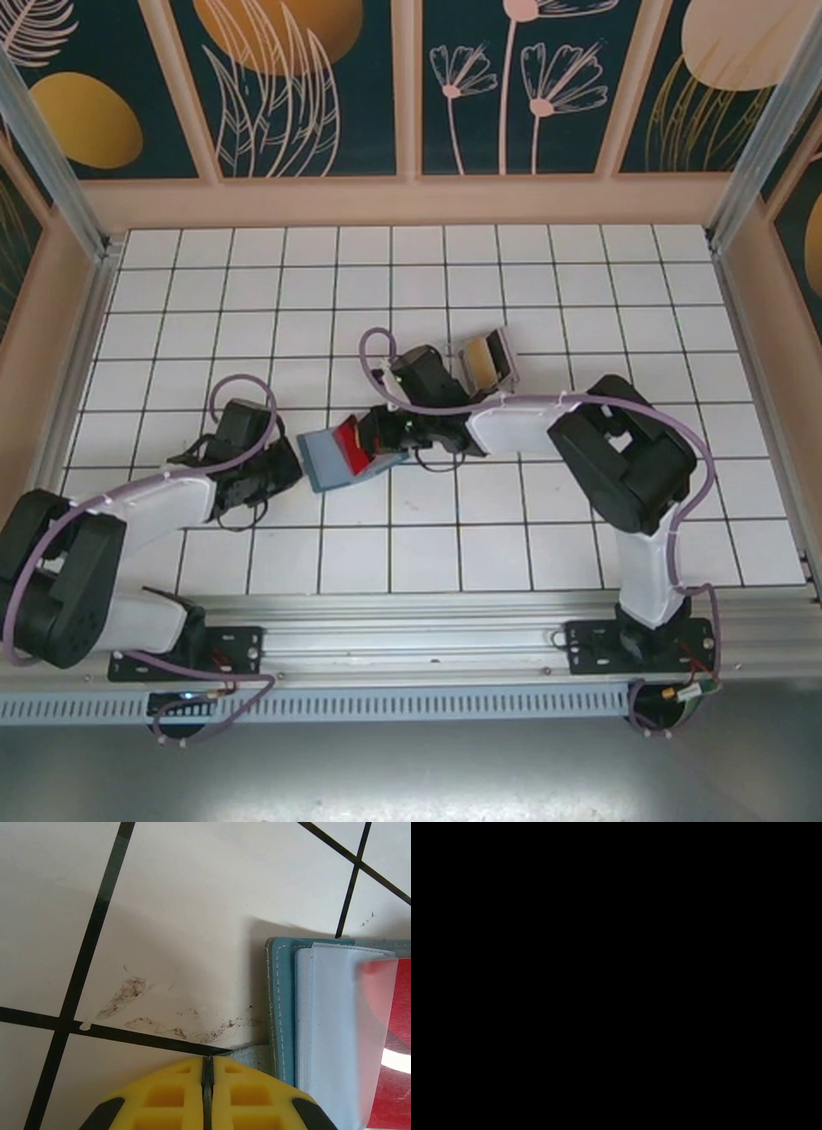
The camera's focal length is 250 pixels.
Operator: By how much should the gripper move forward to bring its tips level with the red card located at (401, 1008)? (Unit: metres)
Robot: 0.033 meters
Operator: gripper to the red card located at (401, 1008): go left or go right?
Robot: right
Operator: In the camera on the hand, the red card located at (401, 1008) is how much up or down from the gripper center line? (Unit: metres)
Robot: 0.006 meters up
